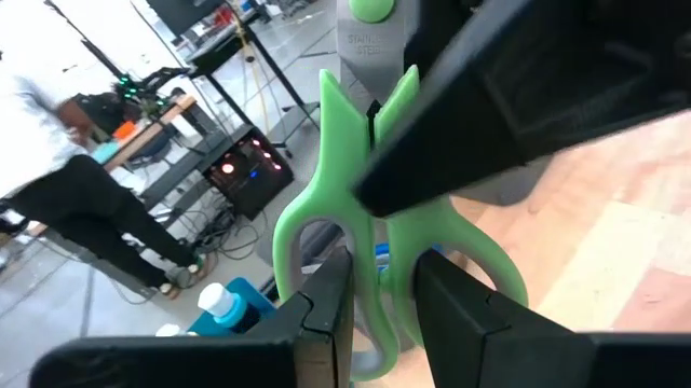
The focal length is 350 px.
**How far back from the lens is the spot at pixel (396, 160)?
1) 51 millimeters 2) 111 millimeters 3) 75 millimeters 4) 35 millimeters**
3

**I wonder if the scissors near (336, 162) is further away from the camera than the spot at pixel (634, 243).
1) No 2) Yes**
1

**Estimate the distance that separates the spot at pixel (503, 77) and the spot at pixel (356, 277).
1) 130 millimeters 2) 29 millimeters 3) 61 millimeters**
3

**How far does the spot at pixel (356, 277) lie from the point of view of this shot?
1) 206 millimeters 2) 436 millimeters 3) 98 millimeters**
3

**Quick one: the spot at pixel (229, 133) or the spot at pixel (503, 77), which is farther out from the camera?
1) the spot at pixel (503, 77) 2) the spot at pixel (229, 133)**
2

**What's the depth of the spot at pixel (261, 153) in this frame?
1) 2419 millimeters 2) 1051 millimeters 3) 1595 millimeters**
1

